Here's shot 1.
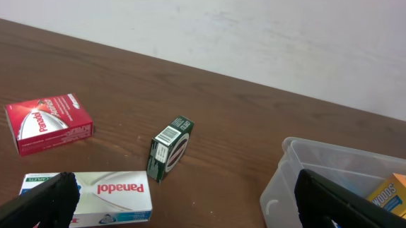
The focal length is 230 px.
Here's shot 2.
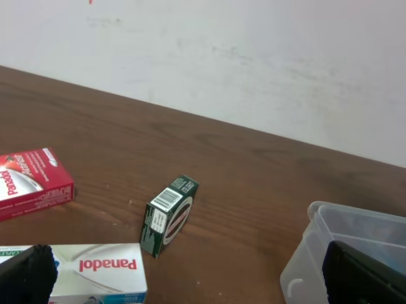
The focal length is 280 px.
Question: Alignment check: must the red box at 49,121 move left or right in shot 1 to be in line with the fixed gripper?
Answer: right

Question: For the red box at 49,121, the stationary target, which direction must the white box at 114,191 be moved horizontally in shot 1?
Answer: left

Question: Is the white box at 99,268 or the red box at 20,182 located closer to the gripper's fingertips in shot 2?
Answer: the white box

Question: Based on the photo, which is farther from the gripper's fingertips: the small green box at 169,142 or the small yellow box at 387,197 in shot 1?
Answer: the small yellow box

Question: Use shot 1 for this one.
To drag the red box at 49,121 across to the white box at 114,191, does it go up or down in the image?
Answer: down

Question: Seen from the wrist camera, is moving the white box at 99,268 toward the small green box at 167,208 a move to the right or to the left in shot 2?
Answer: right

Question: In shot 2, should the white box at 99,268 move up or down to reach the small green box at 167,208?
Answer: up

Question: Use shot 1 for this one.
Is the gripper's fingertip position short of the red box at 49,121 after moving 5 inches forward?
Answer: yes

